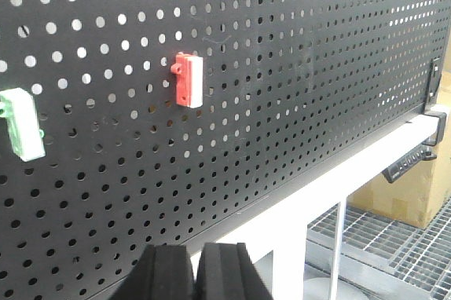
For reaching the red switch at (x=188, y=78), does the white beam go up or down in the picture?
Answer: up
Can you tell me if the white beam is right or left of the red switch at (x=188, y=78) in this shot?
Answer: right
Moving the green switch at (x=21, y=122) so it sits at the white beam: farther from the camera, or closer to the camera?
Answer: farther
From the camera's view, compared with the red switch at (x=188, y=78), is the green switch at (x=21, y=122) right or left?
Answer: left
